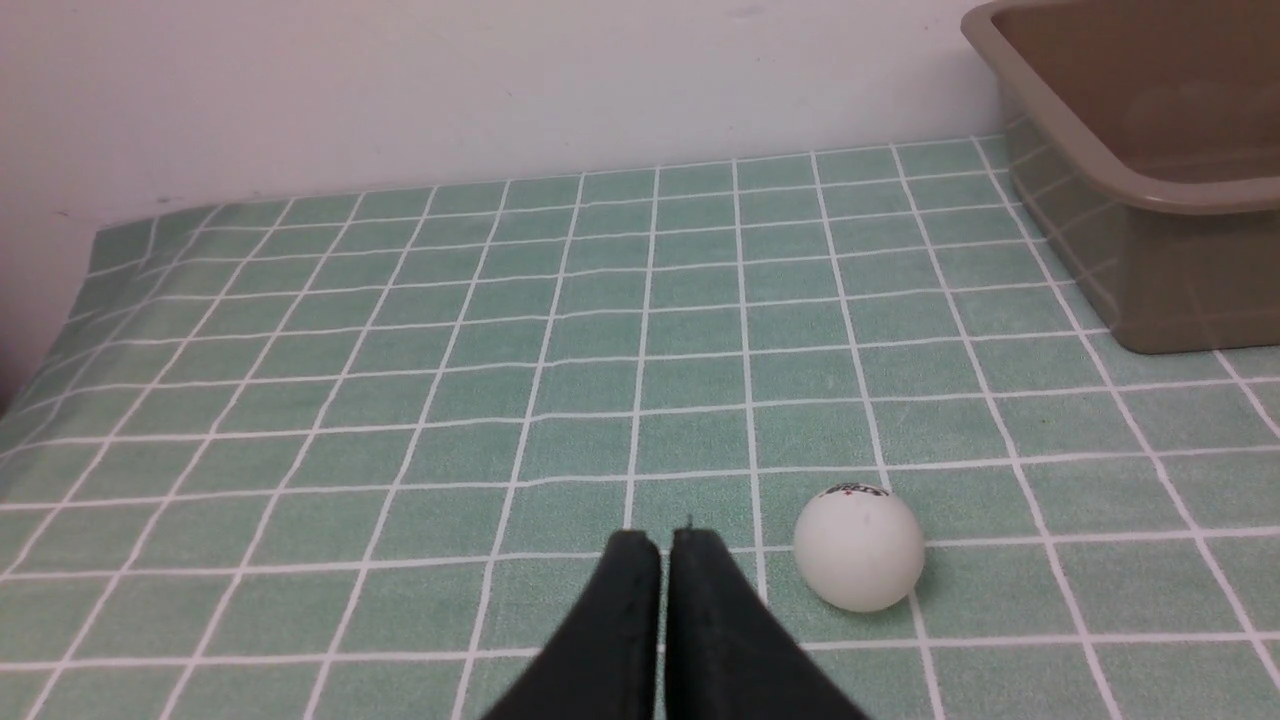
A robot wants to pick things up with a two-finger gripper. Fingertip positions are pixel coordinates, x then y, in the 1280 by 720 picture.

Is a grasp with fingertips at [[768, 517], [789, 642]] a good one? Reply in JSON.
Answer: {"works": false, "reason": "slips"}

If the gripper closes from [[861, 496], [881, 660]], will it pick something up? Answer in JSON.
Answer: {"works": true}

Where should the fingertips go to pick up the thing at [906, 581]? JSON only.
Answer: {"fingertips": [[760, 554], [954, 586]]}

